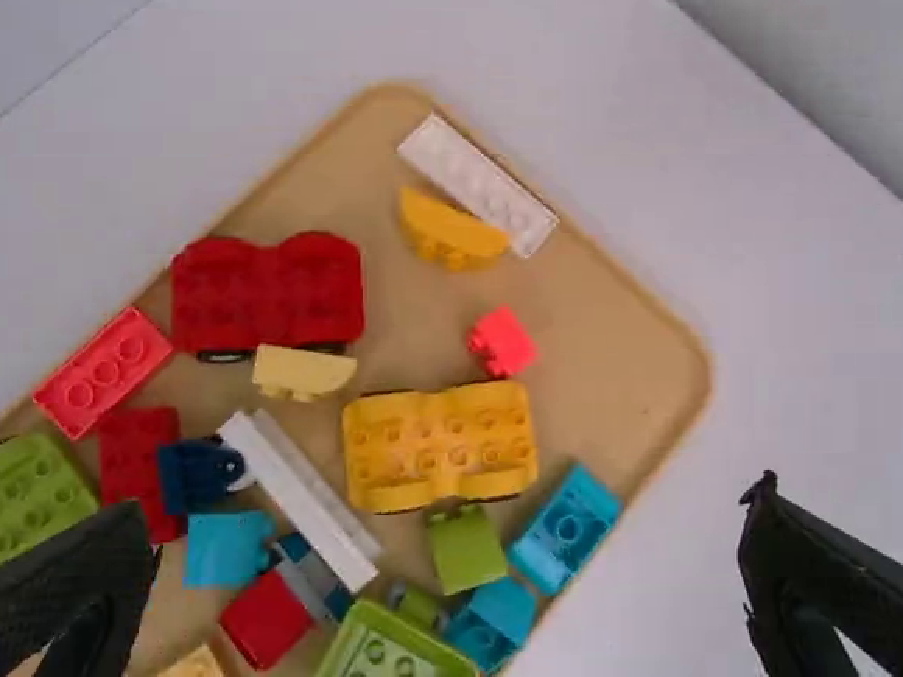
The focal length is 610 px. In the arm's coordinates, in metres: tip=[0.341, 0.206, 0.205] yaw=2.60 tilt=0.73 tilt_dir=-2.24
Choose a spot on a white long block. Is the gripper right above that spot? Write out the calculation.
White long block: at (478, 184)
Spot straight below the gripper: (398, 493)
Error right in the picture ≈ 0.043 m
Error up in the picture ≈ 0.168 m
Picture right, in the arm's axes = (cos(yaw), sin(yaw)) = (cos(2.60), sin(2.60)) = (-0.857, 0.516)
Picture up, in the arm's axes = (-sin(yaw), cos(yaw)) = (-0.516, -0.857)
Move = error right × picture right + error up × picture up = 0.043 × (-0.857, 0.516) + 0.168 × (-0.516, -0.857) = (-0.124, -0.122) m
Goal = tip + move = (0.341, 0.206) + (-0.124, -0.122) = (0.217, 0.084) m
Length of the move = √((-0.124)² + (-0.122)²) = 0.174 m
Lined up (within 0.02 m)? 0.174 ≥ 0.02, so no
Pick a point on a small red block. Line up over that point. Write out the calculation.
Small red block: at (505, 341)
Spot straight below the gripper: (398, 493)
Error right in the picture ≈ 0.053 m
Error up in the picture ≈ 0.075 m
Picture right, in the arm's axes = (cos(yaw), sin(yaw)) = (cos(2.60), sin(2.60)) = (-0.857, 0.516)
Picture up, in the arm's axes = (-sin(yaw), cos(yaw)) = (-0.516, -0.857)
Move = error right × picture right + error up × picture up = 0.053 × (-0.857, 0.516) + 0.075 × (-0.516, -0.857) = (-0.084, -0.037) m
Goal = tip + move = (0.341, 0.206) + (-0.084, -0.037) = (0.257, 0.169) m
Length of the move = √((-0.084)² + (-0.037)²) = 0.092 m
Lined up already (within 0.02 m)? 0.092 ≥ 0.02, so no
